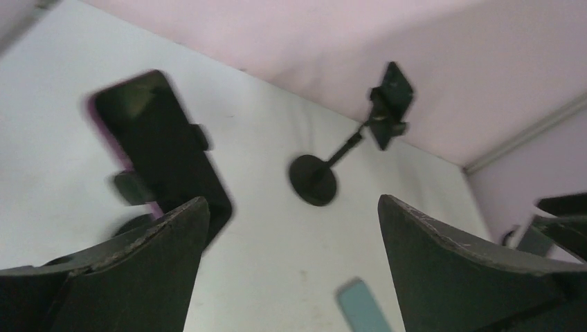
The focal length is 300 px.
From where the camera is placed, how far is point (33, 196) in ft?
1.156

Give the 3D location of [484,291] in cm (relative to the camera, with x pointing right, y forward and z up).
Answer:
(4.2, 6.5, -2.8)

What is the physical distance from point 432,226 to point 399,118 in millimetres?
354

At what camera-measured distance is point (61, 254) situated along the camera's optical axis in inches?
13.21

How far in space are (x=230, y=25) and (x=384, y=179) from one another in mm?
491

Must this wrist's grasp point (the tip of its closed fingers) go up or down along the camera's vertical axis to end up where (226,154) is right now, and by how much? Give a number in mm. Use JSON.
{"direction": "up", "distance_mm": 39}

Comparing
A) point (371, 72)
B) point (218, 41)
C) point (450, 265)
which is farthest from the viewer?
point (371, 72)

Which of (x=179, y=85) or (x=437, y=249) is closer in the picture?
(x=437, y=249)

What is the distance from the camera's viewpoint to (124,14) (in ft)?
1.929

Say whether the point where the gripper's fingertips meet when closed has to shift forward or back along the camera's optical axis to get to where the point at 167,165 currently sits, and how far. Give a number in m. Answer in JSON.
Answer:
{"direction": "forward", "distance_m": 0.078}

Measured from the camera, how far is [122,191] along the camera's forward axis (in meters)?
0.202

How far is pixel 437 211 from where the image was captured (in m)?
0.763

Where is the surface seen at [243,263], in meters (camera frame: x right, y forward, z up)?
(-0.077, 0.435, -0.141)

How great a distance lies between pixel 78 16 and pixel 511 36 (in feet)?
2.852

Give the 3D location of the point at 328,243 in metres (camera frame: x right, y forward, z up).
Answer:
(0.059, 0.533, -0.137)

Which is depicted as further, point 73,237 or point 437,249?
point 73,237

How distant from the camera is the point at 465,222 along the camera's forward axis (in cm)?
80.4

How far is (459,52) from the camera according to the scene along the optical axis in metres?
0.671

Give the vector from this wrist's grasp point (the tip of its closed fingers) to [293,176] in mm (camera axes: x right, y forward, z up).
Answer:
(-2, 415, -1)

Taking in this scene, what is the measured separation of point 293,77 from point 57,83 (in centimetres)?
45.5

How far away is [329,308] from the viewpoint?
46.4 cm

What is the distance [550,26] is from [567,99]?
0.866 feet

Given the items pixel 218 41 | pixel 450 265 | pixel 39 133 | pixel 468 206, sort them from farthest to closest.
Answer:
pixel 468 206 > pixel 218 41 > pixel 39 133 > pixel 450 265

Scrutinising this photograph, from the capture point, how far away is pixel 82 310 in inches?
2.49

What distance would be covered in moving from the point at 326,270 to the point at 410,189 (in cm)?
37.3

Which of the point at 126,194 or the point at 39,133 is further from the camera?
the point at 39,133

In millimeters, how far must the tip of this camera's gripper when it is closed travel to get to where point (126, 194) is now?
125
